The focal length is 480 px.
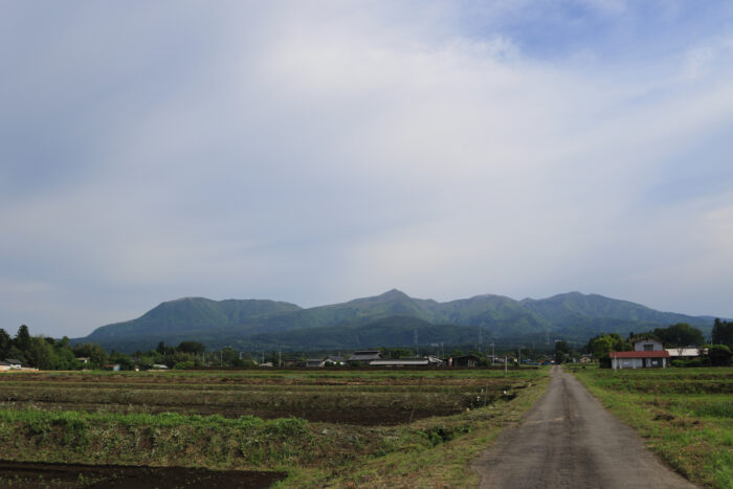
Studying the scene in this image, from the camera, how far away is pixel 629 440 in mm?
19109

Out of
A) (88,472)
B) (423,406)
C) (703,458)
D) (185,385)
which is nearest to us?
(703,458)

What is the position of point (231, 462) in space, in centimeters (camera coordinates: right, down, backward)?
(-579, 938, -2073)

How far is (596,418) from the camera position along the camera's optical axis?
2611 cm

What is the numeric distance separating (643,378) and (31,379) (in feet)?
299

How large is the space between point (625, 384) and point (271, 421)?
47.3 meters

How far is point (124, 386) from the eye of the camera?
59.5 m

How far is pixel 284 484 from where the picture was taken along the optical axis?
17.1m

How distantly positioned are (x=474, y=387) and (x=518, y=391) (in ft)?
19.5

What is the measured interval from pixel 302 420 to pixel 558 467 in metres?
12.7

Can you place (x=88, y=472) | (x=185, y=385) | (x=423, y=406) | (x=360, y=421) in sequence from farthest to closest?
(x=185, y=385) → (x=423, y=406) → (x=360, y=421) → (x=88, y=472)

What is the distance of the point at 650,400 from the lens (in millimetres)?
37156

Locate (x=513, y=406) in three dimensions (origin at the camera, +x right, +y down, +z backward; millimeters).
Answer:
(10005, 11037, -32750)

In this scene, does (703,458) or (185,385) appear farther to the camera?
(185,385)

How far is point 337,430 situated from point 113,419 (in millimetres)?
11887

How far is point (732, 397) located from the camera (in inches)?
1677

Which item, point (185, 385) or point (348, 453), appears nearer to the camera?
point (348, 453)

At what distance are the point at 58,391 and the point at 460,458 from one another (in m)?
53.6

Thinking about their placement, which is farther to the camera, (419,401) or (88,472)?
(419,401)

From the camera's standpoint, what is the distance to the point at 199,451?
2175 centimetres

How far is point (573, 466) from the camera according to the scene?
48.8ft

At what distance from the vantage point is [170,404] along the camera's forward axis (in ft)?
143

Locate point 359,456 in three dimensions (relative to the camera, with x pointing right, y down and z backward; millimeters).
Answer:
(-291, 9031, -20562)
